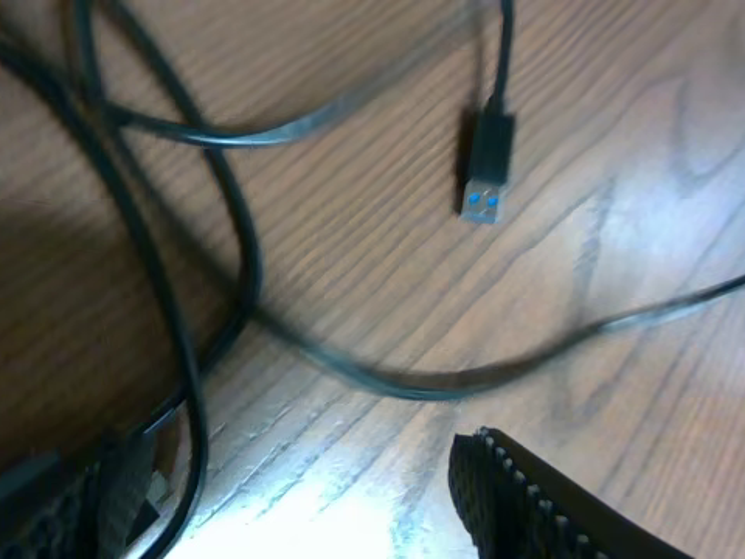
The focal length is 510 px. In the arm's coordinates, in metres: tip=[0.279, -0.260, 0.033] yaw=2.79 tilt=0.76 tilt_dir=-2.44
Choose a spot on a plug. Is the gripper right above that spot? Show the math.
Plug: pixel (491, 152)
Spot straight below the gripper: (232, 434)
Gap right in the image ≈ 0.086 m
Gap up in the image ≈ 0.091 m
Image right, in the arm's axes = (cos(yaw), sin(yaw)) = (cos(2.79), sin(2.79)) = (-0.939, 0.344)
Image up, in the arm's axes = (-sin(yaw), cos(yaw)) = (-0.344, -0.939)
Move = gap right × image right + gap up × image up = 0.086 × (-0.939, 0.344) + 0.091 × (-0.344, -0.939) = (-0.112, -0.056) m
New position = tip + move = (0.279, -0.260) + (-0.112, -0.056) = (0.167, -0.316) m
Length of the move = √((-0.112)² + (-0.056)²) = 0.125 m
Lined up (within 0.02 m)? 0.125 ≥ 0.02, so no
